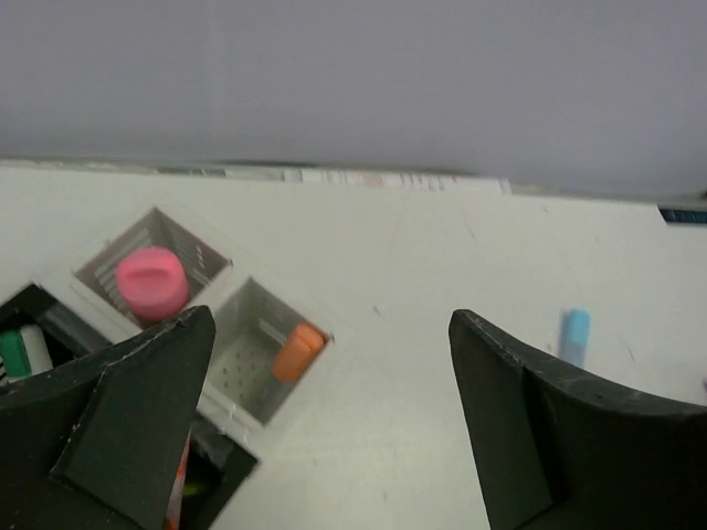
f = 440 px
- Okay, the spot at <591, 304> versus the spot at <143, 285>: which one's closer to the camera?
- The spot at <143, 285>.
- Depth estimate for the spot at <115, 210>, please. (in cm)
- 45.6 centimeters.
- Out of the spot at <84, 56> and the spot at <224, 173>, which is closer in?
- The spot at <84, 56>.
